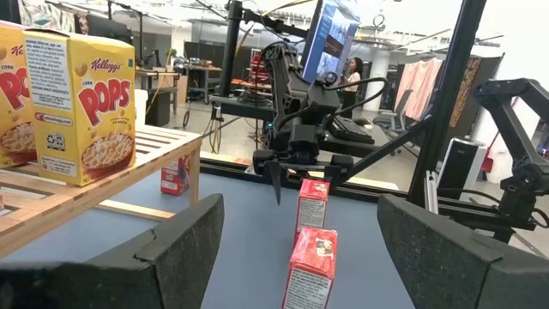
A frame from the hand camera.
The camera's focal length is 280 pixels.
Q: Relative to the photo, should the red box seen at (311, 270) be pushed down or up so it arrives at the yellow cereal box seen at (81, 65)?
A: Up
Q: Which is it in the photo: is the red box seen at (311, 270) to the left or to the right of the yellow cereal box seen at (81, 65)?
A: Right
